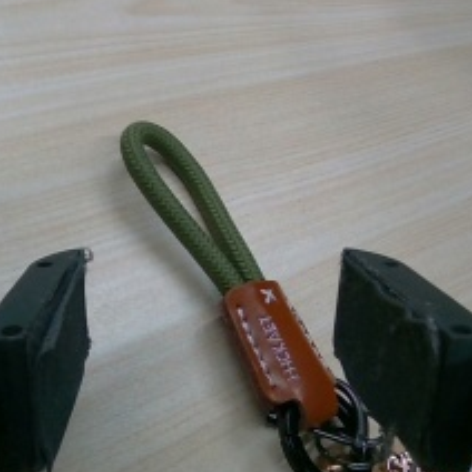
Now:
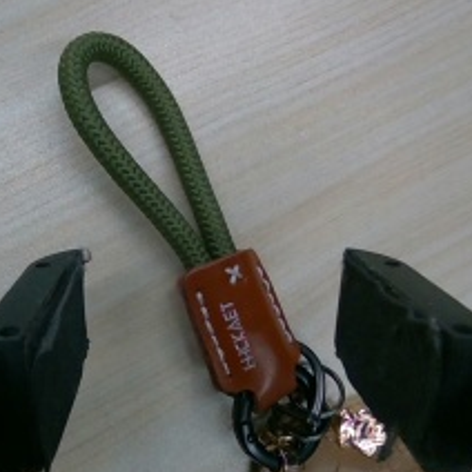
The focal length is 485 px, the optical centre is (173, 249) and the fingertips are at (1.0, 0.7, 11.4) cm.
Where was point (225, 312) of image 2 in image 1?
[264, 325]
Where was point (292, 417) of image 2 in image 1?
[338, 442]
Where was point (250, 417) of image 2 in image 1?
[297, 434]
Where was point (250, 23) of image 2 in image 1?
[258, 140]
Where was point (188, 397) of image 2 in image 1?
[229, 429]
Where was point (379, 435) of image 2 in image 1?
out of view
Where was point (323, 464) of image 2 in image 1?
out of view
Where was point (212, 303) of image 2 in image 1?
[252, 317]
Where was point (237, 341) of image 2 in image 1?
[277, 352]
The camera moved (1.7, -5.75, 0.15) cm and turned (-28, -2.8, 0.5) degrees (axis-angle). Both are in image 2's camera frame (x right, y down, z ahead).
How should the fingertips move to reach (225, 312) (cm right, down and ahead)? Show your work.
Same point in image 1: (264, 325)
Lens distortion: small
Without the rotation = (264, 325) rotated by (28, 2.8, -0.5) degrees = (294, 80)
Shift in y = 80 - 312 = -232 px
Pixels from centre = 80 - 249 = -169 px
Depth = (focal length * move down - pixels from centre * move ahead) / shift = (485 * (-5.75) - (-169) * 0.15) / (-232) = (-2788.75 - (-25.35)) / (-232) = -2763.4 / (-232) = 11.9 cm
Right of the camera = (x - centre x) * depth / focal length = (225 - 173) * 11.9 / 485 = 1.3 cm
Down from the camera = (y - centre y) * depth / focal length = (312 - 249) * 11.9 / 485 = 1.5 cm
Offset = (right, down, depth) - fingertips = (1.3, 1.5, 11.9) - (1.0, 0.7, 11.4) = (0.3, 0.8, 0.5) cm
Between the fingers? yes
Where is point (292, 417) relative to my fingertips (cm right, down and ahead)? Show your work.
Same point in image 1: (338, 442)
Lens distortion: small
Without the rotation = (338, 442) rotated by (28, 2.8, -0.5) degrees = (354, 195)
Shift in y = 195 - 417 = -222 px
Pixels from centre = 195 - 249 = -54 px
Depth = (focal length * move down - pixels from centre * move ahead) / shift = (485 * (-5.75) - (-54) * 0.15) / (-222) = (-2788.75 - (-8.1)) / (-222) = -2780.65 / (-222) = 12.5 cm
Right of the camera = (x - centre x) * depth / focal length = (292 - 173) * 12.5 / 485 = 3.1 cm
Down from the camera = (y - centre y) * depth / focal length = (417 - 249) * 12.5 / 485 = 4.3 cm
Offset = (right, down, depth) - fingertips = (3.1, 4.3, 12.5) - (1.0, 0.7, 11.4) = (2.1, 3.6, 1.1) cm
Between the fingers? no
